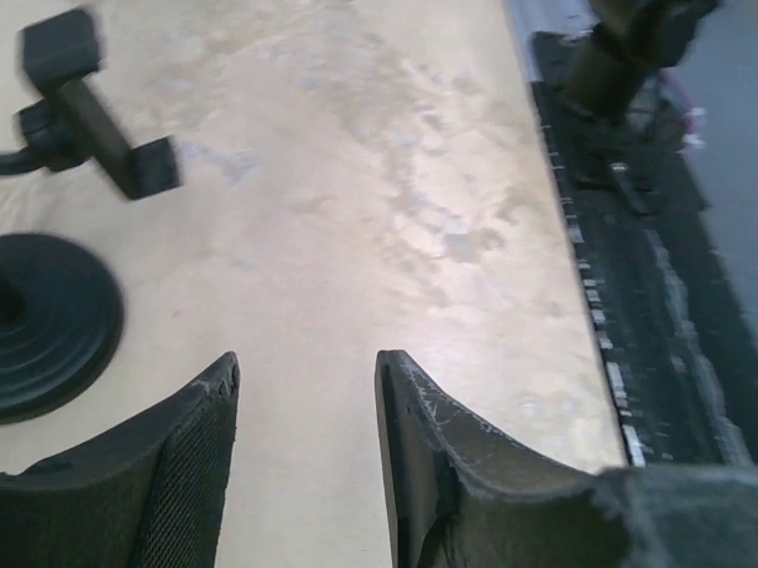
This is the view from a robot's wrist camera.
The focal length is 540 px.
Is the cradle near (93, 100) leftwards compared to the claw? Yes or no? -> Yes
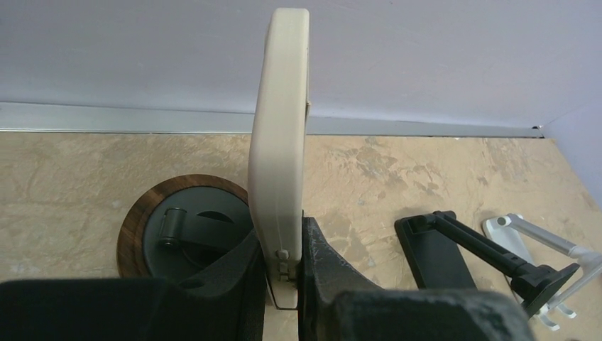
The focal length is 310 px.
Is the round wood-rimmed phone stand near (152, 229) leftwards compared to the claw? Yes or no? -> Yes
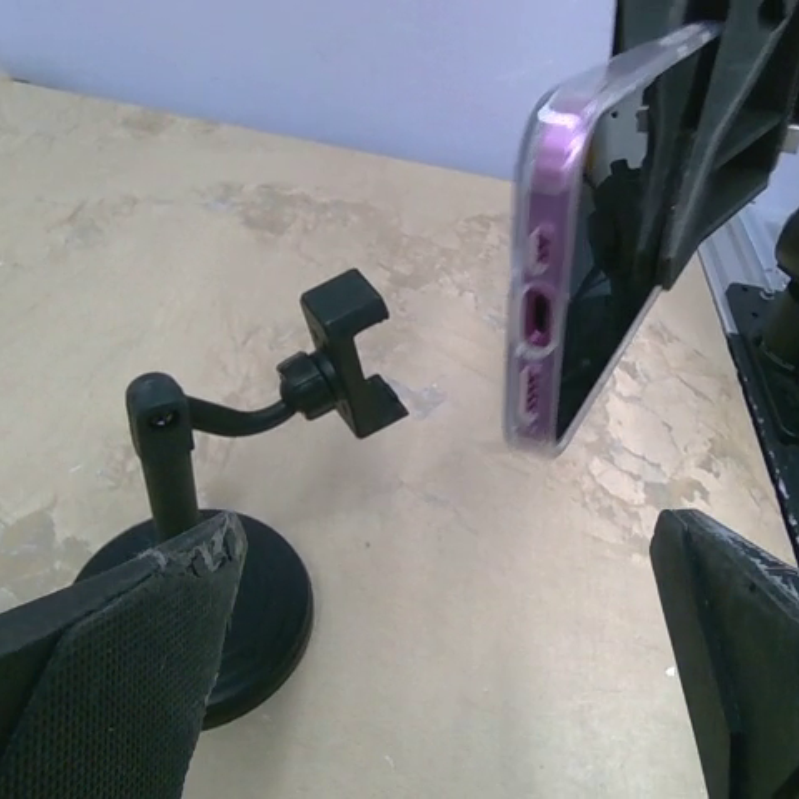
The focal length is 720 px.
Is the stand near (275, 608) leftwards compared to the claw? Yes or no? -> Yes
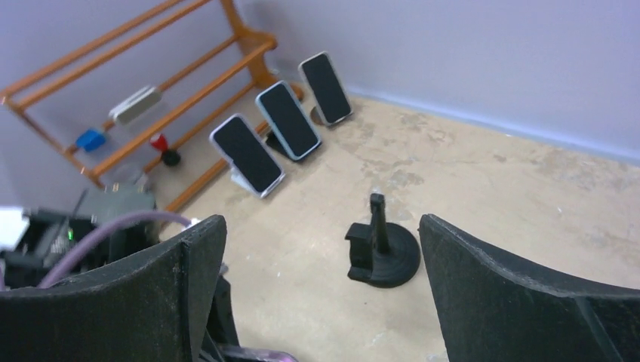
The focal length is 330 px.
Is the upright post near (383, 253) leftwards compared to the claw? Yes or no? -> No
